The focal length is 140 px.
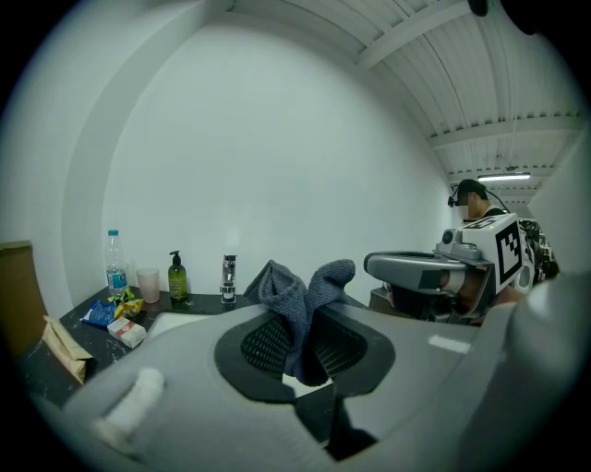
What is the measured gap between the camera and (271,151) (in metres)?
0.540

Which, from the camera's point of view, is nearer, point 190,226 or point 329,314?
point 329,314

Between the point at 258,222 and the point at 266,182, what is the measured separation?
0.170 metres

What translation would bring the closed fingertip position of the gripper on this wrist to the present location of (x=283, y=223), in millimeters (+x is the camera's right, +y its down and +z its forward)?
(-62, -97, 471)

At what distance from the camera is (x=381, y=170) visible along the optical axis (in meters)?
0.872

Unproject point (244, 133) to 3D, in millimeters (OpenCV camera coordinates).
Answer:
(-218, -419, 484)

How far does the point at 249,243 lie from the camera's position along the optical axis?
526mm

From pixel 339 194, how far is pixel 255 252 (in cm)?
50.8

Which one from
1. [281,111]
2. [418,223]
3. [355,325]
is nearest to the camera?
[355,325]

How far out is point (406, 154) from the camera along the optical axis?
3.559ft

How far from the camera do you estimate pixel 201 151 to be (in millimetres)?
420

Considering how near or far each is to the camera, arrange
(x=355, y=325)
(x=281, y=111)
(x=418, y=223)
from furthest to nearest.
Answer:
(x=418, y=223)
(x=281, y=111)
(x=355, y=325)

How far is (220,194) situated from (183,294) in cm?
37.1

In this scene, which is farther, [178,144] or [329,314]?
[178,144]

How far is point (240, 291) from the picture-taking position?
1.692ft

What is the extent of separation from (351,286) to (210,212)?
82.3 cm

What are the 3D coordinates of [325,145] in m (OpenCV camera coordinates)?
(0.151, -0.469, 0.653)

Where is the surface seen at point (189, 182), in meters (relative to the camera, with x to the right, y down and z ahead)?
(-0.387, -0.185, 0.415)

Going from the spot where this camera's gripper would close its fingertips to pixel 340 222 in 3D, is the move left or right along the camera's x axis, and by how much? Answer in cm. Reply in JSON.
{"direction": "right", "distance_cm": 22.0}

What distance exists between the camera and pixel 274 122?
1.748 ft

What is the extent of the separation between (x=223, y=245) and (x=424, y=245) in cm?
199.0

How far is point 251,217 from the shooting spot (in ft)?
1.720

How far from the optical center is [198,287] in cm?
43.8

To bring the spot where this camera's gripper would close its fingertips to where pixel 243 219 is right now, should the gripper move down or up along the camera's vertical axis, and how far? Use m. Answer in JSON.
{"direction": "up", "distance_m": 0.107}

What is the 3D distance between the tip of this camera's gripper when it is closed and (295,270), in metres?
0.518

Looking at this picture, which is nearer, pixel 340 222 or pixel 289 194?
pixel 289 194

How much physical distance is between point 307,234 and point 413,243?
123.3 centimetres
